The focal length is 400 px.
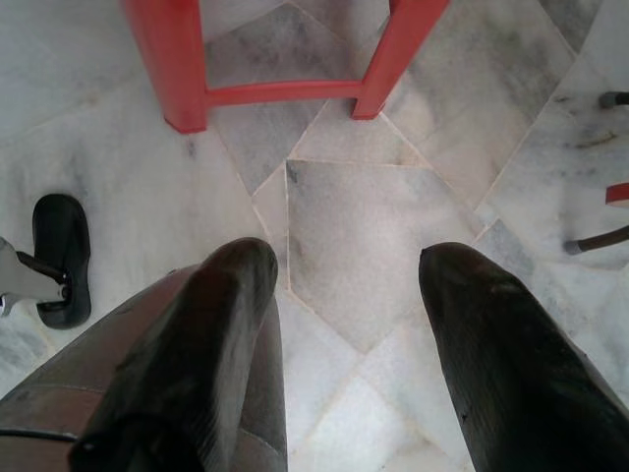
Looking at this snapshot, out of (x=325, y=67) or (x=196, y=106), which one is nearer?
(x=196, y=106)

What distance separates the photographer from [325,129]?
63.6 cm

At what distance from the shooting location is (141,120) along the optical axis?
58.7 centimetres

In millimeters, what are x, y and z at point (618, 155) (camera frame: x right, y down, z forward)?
(546, -127, 712)

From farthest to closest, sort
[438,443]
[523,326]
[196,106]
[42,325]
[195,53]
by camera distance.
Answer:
[438,443], [42,325], [196,106], [195,53], [523,326]

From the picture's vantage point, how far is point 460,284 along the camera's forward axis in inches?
3.07

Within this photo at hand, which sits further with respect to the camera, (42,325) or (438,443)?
(438,443)

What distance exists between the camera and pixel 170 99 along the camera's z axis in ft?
1.57

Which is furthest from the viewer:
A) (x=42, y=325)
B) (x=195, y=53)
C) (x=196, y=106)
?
(x=42, y=325)

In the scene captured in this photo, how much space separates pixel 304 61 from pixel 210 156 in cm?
21.0

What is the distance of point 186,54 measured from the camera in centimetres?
37.1

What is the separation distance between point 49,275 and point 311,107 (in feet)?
1.45

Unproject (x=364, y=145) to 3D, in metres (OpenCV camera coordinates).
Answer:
(0.080, -0.134, 0.648)

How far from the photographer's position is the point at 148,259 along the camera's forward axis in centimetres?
60.4

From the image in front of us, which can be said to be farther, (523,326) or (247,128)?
(247,128)

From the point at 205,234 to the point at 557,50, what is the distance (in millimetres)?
672

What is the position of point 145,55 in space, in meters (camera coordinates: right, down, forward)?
(-0.162, -0.164, 0.379)

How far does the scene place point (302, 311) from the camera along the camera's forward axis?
652mm

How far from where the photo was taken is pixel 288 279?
2.109 ft

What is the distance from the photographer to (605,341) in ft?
2.44

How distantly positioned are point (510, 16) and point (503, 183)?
0.918ft

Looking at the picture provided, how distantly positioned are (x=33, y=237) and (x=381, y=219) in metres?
0.52

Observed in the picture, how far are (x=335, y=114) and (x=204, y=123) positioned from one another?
0.20 m
